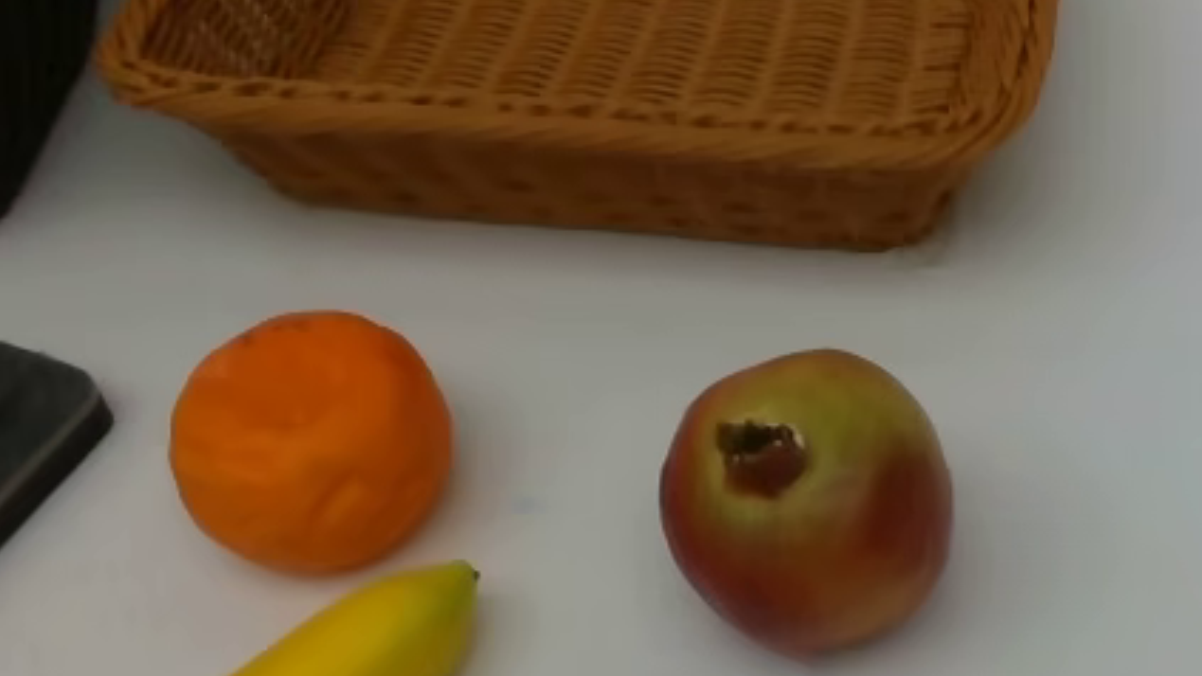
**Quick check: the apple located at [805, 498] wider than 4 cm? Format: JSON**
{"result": true}

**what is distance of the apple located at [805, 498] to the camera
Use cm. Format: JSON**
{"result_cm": 39.7}

